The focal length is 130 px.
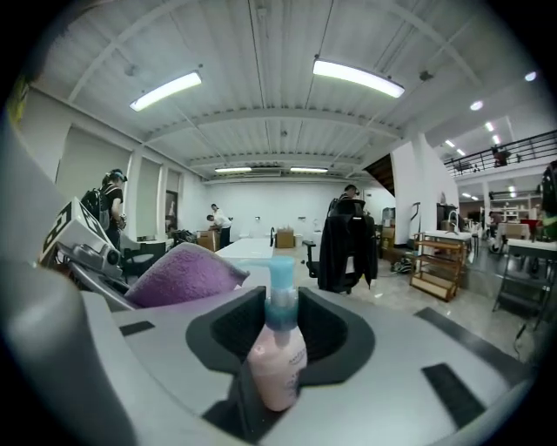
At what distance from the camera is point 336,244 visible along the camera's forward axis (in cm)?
105.7

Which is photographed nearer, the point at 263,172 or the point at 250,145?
the point at 250,145

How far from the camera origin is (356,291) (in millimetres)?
1552

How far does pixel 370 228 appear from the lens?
105.9cm

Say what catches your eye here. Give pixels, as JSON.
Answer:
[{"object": "pink soap dispenser", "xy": [279, 367]}]

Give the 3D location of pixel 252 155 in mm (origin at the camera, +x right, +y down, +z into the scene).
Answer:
(-861, -2030, 3604)

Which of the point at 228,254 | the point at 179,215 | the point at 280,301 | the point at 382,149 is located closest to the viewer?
the point at 280,301

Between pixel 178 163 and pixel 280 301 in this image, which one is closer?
pixel 280 301

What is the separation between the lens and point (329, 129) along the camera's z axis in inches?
95.42

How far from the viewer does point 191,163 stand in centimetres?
357.0

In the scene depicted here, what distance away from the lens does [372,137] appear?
243.9 cm

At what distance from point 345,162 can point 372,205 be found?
195.4cm

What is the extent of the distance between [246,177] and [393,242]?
4846 mm

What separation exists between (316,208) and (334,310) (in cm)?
474.9

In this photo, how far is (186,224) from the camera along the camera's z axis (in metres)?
4.010

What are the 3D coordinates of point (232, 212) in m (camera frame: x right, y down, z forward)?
(-1.777, -0.390, 4.590)

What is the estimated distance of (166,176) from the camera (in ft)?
9.685

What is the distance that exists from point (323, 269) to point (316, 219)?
146.17 inches
